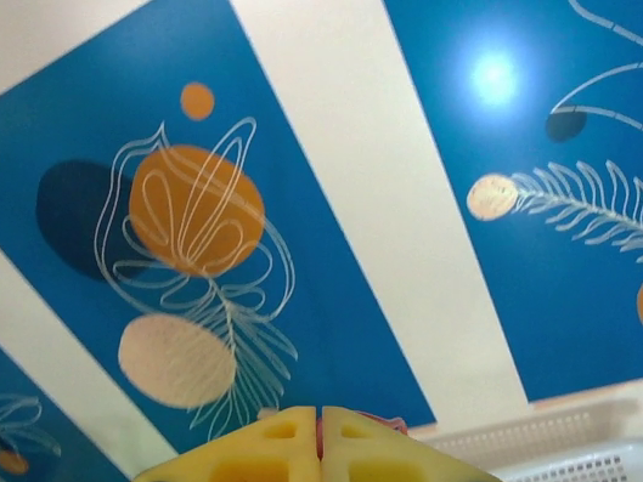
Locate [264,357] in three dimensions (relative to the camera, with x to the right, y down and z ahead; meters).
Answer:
(-0.077, 0.158, 0.638)

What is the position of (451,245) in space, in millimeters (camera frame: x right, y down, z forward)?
(144, 6, 531)

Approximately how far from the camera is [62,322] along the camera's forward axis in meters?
0.65

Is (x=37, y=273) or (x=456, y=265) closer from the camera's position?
(x=456, y=265)

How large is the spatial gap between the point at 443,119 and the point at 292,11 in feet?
0.57

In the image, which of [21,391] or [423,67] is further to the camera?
[21,391]

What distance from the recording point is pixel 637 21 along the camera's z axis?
41.3cm

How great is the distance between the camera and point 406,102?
464 mm

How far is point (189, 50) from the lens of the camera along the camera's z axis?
462 millimetres

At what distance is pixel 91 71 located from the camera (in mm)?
481

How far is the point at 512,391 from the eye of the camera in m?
0.62

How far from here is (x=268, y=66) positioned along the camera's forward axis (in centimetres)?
46.2

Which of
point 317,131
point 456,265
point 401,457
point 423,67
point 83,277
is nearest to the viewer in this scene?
point 401,457

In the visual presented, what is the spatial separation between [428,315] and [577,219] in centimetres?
19.4

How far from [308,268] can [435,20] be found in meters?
0.29

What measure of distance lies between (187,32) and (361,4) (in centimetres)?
16.4

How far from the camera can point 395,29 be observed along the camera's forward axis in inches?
17.14

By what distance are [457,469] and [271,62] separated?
447 millimetres

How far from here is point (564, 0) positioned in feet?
1.35

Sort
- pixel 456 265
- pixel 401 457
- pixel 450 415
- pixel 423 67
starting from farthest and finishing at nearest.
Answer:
pixel 450 415
pixel 456 265
pixel 423 67
pixel 401 457

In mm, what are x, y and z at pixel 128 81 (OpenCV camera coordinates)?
(-195, -160, 482)

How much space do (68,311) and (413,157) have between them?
0.49 m
